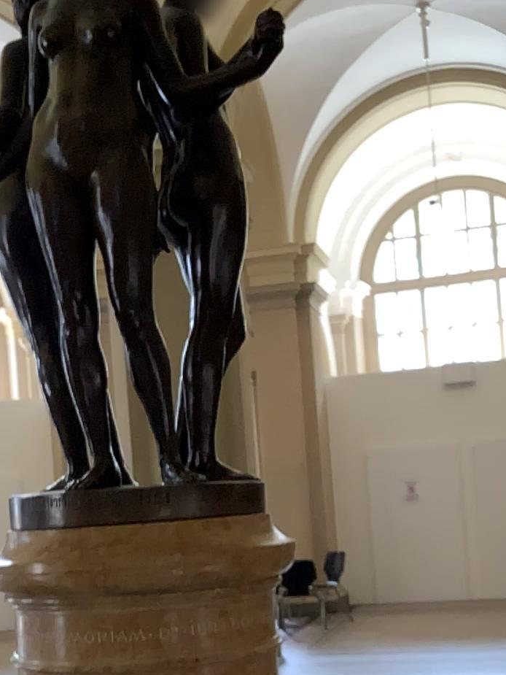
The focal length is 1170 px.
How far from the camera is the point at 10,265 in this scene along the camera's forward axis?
2133 mm

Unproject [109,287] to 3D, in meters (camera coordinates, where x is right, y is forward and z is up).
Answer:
(-0.23, 1.86, 0.08)

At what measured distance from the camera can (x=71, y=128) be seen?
1874 mm

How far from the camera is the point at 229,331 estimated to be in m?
2.10

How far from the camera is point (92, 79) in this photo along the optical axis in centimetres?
189

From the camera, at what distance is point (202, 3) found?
2168 millimetres

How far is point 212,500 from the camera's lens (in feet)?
6.06

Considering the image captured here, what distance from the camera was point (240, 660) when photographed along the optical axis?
1.82 meters

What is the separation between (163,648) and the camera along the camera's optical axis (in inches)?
69.3

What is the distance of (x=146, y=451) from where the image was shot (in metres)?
1.90
